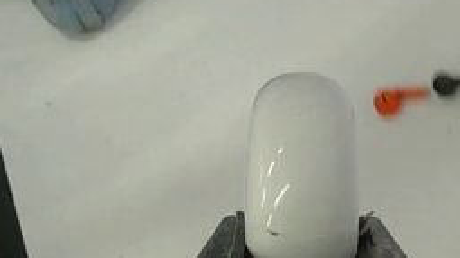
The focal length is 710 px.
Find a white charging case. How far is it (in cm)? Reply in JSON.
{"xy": [302, 188], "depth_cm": 12.5}
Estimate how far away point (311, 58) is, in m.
0.46
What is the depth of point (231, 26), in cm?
50.0
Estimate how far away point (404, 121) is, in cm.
41.7
